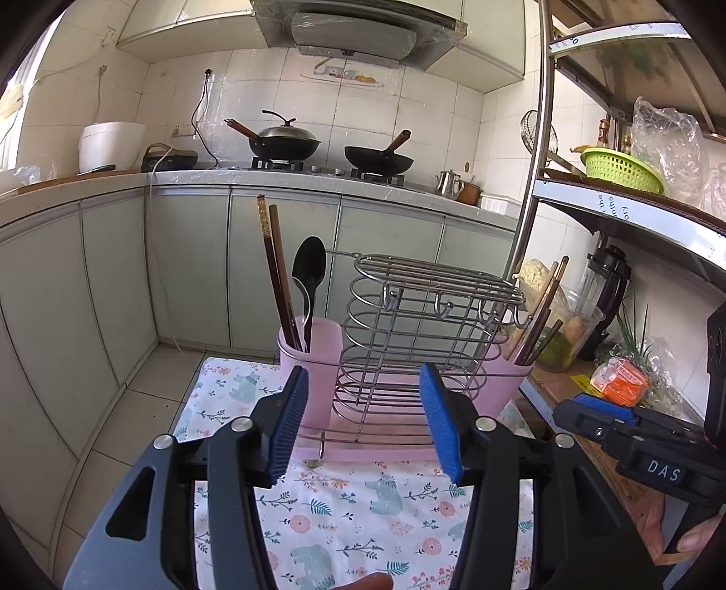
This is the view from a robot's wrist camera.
**Question:** How much distance separates the camera from the point at (468, 174)?
**Answer:** From the viewpoint of this photo, the point at (468, 174) is 126.1 cm away.

**Question:** Say the depth of the point at (151, 189).
**Answer:** The camera sees the point at (151, 189) at a depth of 74.0 cm.

**Question:** Identify the one closer to the camera: the point at (573, 306) or the point at (218, 223).
**Answer:** Measured from the camera, the closer of the point at (573, 306) and the point at (218, 223) is the point at (573, 306).

**Question:** Could you work out the distance between the point at (573, 306) and the point at (151, 189)?
**Answer:** The estimated distance from the point at (151, 189) to the point at (573, 306) is 136.1 cm.

**Question:** Which is more close to camera, the point at (535, 200) or the point at (414, 121)?
**Answer:** Between the point at (535, 200) and the point at (414, 121), the one closer to the camera is the point at (535, 200).

